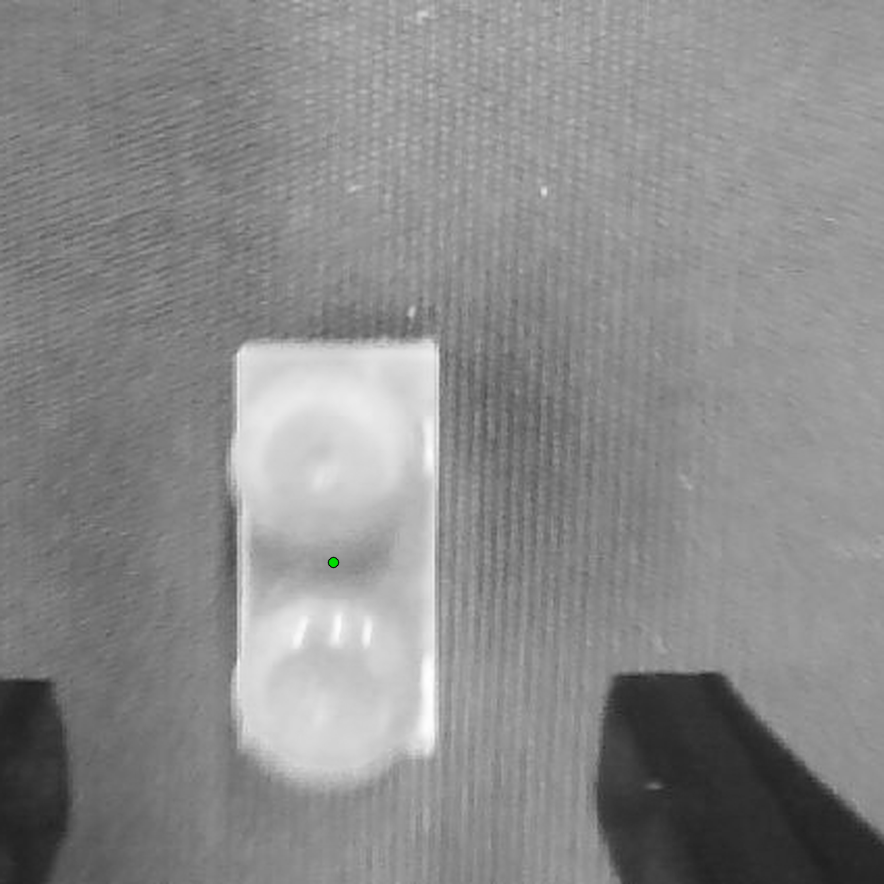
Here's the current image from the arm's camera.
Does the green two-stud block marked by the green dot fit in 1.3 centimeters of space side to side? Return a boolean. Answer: False
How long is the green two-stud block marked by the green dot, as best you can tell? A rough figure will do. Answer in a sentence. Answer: The longest visible dimension of the green two-stud block marked by the green dot is 6 centimeters.
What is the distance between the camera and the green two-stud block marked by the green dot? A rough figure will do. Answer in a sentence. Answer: The camera sees the green two-stud block marked by the green dot at a depth of 14 centimeters.
